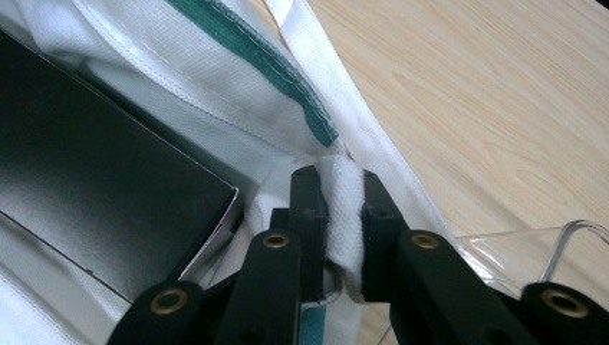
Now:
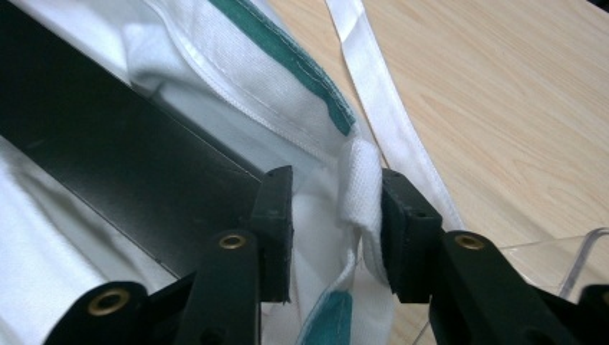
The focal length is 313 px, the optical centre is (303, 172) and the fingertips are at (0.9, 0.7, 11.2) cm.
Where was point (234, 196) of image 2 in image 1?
[182, 190]
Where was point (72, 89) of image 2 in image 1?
out of view
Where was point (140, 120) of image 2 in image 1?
[61, 101]
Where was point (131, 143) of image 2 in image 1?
[50, 129]
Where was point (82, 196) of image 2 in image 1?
out of view
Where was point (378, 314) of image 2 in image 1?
[347, 313]
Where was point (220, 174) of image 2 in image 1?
[164, 166]
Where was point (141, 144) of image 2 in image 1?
[64, 131]
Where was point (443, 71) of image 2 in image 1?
[415, 47]
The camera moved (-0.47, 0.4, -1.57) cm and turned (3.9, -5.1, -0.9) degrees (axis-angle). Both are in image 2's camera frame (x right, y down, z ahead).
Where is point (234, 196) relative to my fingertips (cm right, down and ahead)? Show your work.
Same point in image 1: (182, 190)
Lens distortion: small
With the camera's turn undone = (182, 190) rotated by (-3.9, 5.1, 0.9) degrees = (212, 209)
Parallax in x = 212 - 234 = -22 px
Pixels from centre = 212 - 303 = -91 px
Depth = (focal length × move right - pixels from centre × move ahead) / parallax = (313 × (-0.47) - (-91) × (-1.57)) / (-22) = (-147.11 - 142.87) / (-22) = -289.98 / (-22) = 13.2 cm
Right of the camera = (x - centre x) × depth / focal length = (234 - 303) × 13.2 / 313 = -2.9 cm
Down from the camera = (y - centre y) × depth / focal length = (196 - 172) × 13.2 / 313 = 1.0 cm
Offset = (right, down, depth) - fingertips = (-2.9, 1.0, 13.2) - (0.9, 0.7, 11.2) = (-3.8, 0.3, 2.0) cm
Between the fingers? no
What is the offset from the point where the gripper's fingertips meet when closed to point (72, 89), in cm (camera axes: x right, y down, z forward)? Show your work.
Same point in image 1: out of view, so can't triangulate
Depth by eye ≈ 13.8 cm
Right of the camera = (x - centre x) × depth / focal length = (72 - 303) × 13.8 / 313 = -10.2 cm
Down from the camera = (y - centre y) × depth / focal length = (89 - 172) × 13.8 / 313 = -3.7 cm
Offset = (right, down, depth) - fingertips = (-10.2, -3.7, 13.8) - (0.9, 0.7, 11.2) = (-11.1, -4.4, 2.6) cm
Between the fingers? no
